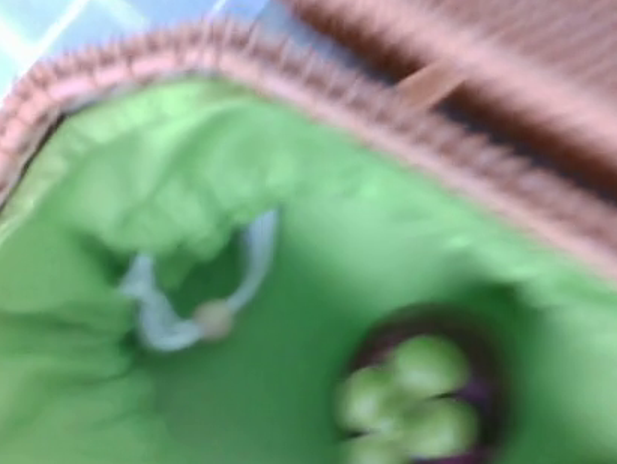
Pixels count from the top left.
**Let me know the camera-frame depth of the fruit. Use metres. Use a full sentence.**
Looking through the camera, the fruit is about 0.352 m away.

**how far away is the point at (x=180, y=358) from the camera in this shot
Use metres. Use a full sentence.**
From the viewpoint of this photo, the point at (x=180, y=358) is 0.369 m away.

